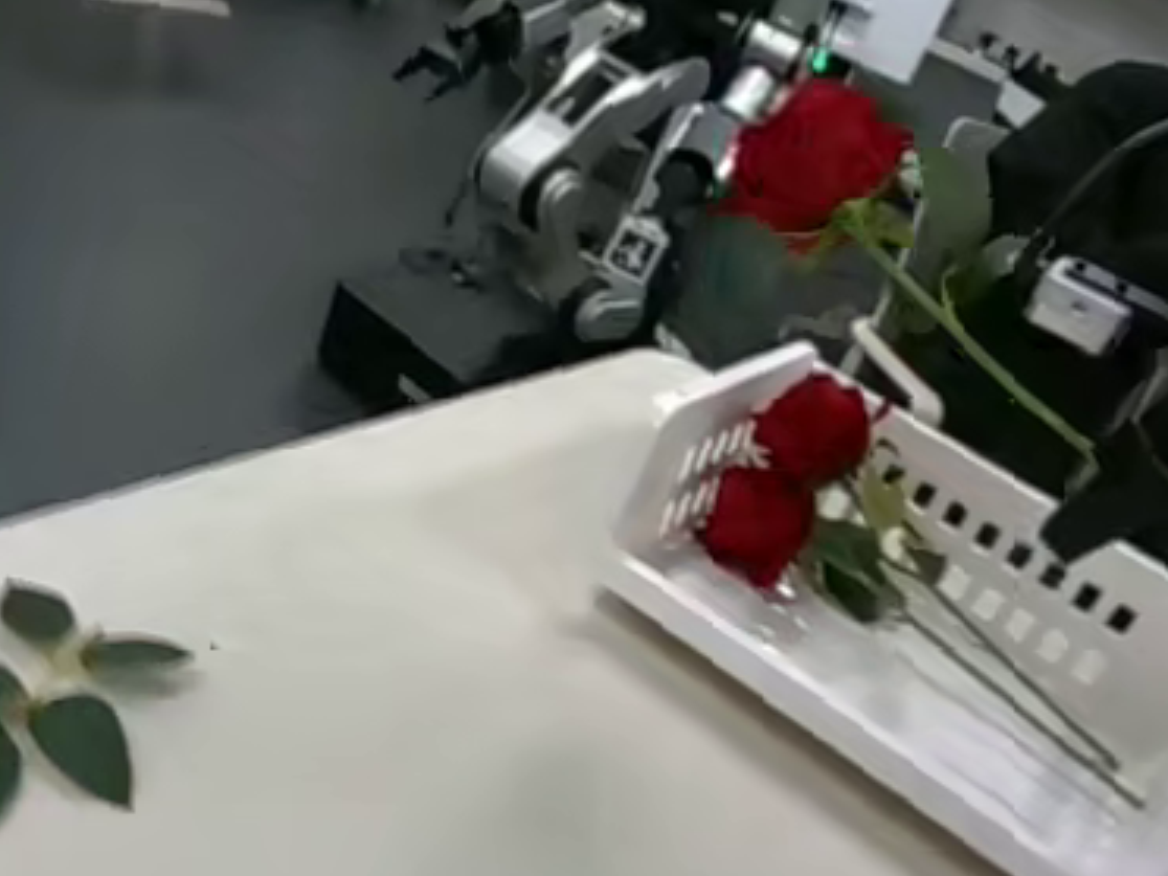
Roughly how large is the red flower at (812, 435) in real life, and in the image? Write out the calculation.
Real span ≈ 6.8 cm
Edge pixels: (773, 465), (861, 399)
Span in the image = sqrt((861 - 773)^2 + (465 - 399)^2) = 110 px
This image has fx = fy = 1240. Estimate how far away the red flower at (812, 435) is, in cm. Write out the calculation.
Distance from the camera = focal length * real span / span in the image = 1240 * 6.8 / 110 = 76.7 cm
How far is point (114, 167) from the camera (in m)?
3.082
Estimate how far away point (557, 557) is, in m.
0.747
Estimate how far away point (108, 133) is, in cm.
324.8
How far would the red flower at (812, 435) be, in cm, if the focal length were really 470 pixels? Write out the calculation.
Distance from the camera = focal length * real span / span in the image = 470 * 6.8 / 110 = 29.1 cm
